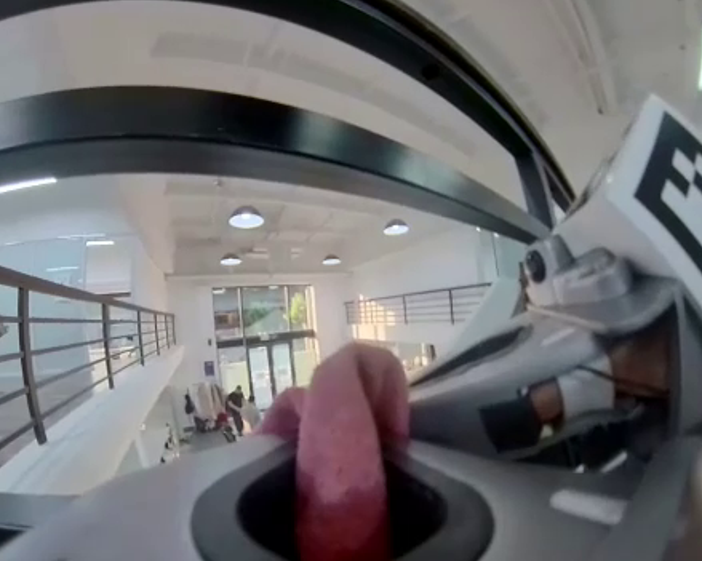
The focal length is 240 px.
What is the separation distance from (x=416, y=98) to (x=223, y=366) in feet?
25.36

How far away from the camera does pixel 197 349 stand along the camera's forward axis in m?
5.83

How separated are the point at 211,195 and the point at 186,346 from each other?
13.768 ft

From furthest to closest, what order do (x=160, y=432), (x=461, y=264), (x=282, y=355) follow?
1. (x=282, y=355)
2. (x=461, y=264)
3. (x=160, y=432)

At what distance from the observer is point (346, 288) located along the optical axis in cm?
841.7

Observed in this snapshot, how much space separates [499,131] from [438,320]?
565.0cm

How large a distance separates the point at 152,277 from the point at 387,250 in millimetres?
6079

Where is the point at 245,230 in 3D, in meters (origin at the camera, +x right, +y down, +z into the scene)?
(-2.792, -1.377, 6.064)

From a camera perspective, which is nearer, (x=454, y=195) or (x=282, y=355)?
(x=454, y=195)

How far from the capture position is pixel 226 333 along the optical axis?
6559 mm

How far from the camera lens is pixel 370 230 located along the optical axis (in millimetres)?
7004

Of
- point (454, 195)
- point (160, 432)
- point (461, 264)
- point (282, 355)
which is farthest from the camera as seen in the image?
point (282, 355)

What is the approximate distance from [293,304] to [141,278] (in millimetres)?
4900

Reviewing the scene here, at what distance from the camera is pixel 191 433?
5029mm

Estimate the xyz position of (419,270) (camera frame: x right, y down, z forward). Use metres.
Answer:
(1.787, -0.266, 6.213)

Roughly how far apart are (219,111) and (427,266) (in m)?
6.25

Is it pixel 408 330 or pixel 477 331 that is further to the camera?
pixel 408 330

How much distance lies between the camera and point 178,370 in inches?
211.67

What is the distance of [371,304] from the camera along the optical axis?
291.25 inches

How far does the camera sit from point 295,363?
7.61 meters

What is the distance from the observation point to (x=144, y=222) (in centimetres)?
278.1

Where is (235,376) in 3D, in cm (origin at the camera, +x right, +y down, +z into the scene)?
(-352.4, 290.9, 647.9)

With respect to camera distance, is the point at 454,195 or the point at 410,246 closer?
the point at 454,195
